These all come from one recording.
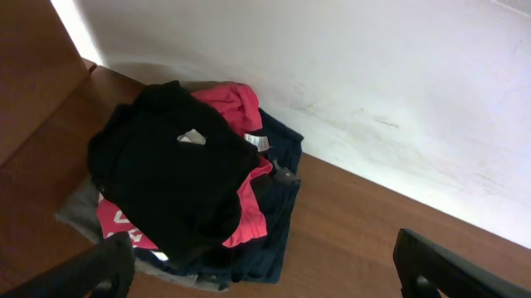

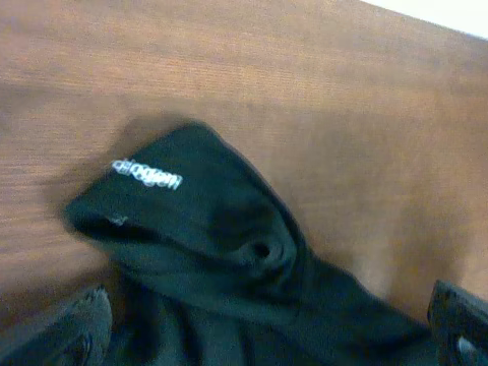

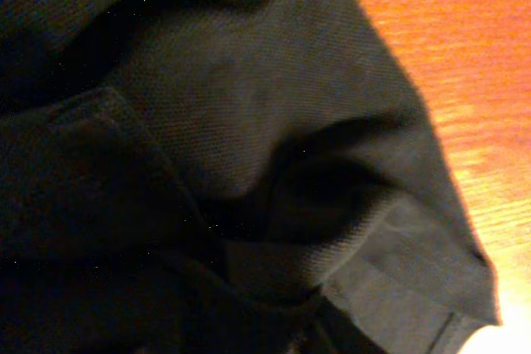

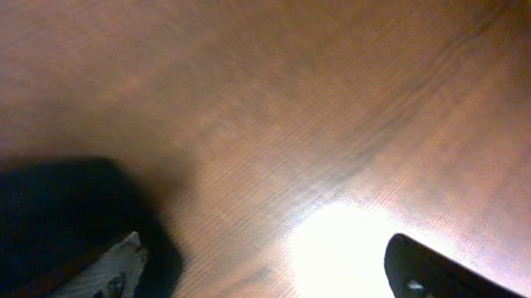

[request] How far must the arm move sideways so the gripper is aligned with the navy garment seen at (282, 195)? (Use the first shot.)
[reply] For the navy garment seen at (282, 195): 2.5 cm to the right.
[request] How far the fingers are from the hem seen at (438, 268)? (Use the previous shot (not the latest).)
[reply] 9.9 cm, roughly.
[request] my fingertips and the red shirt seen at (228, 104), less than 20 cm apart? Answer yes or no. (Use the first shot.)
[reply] No
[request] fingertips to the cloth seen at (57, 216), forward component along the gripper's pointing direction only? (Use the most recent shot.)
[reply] Around 3.6 cm to go.
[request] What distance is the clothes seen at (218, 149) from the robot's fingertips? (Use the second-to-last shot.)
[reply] 4.5 cm in a straight line.
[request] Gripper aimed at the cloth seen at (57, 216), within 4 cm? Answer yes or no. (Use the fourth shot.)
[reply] No
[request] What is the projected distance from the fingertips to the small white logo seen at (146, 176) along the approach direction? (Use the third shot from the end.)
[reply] About 11.3 cm along the axis.
